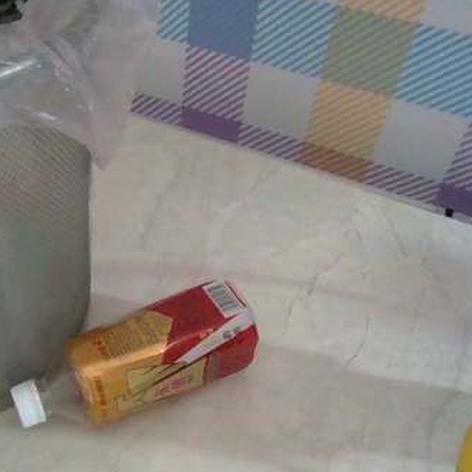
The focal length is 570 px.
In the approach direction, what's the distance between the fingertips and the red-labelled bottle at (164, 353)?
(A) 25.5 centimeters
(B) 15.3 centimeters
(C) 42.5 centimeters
(A) 25.5 centimeters
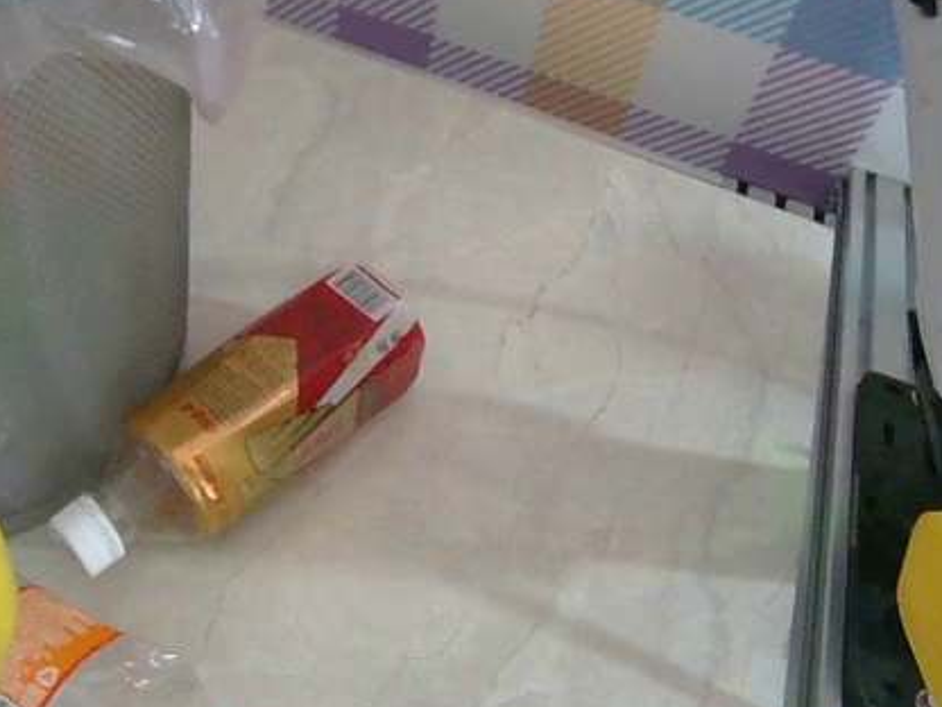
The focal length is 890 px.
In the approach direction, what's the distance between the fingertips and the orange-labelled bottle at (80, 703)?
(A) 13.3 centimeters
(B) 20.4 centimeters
(A) 13.3 centimeters
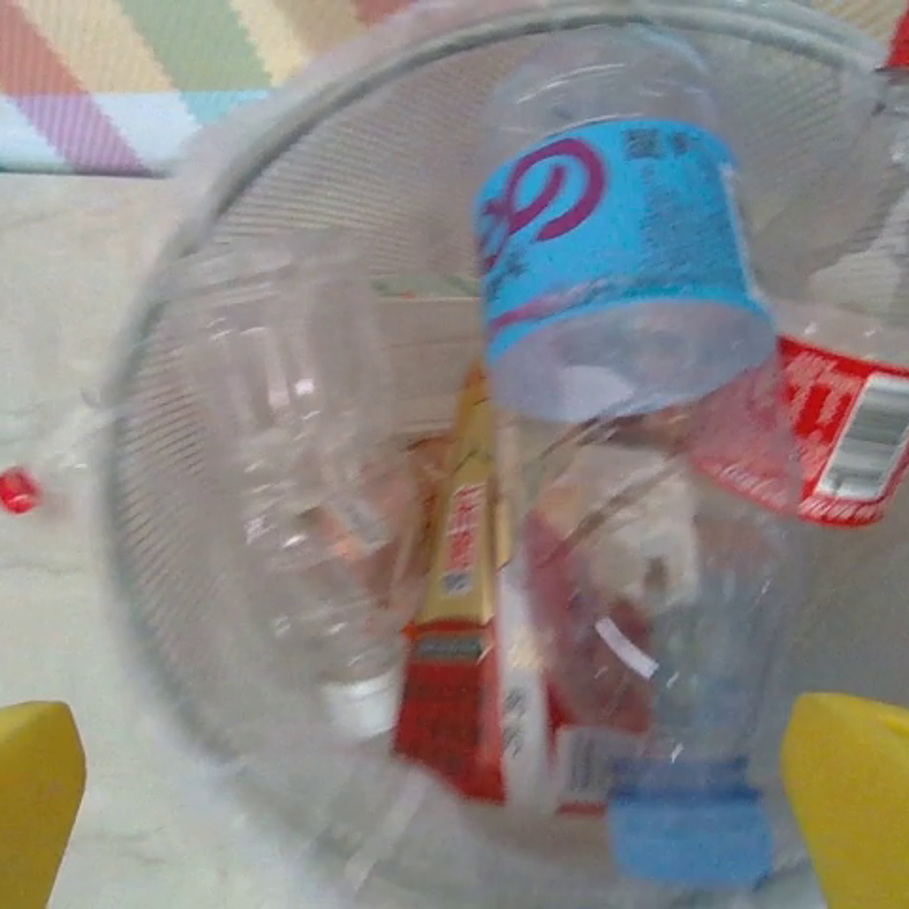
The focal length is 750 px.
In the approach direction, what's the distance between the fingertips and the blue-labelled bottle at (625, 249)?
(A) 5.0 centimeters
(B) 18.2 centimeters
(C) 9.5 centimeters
(C) 9.5 centimeters
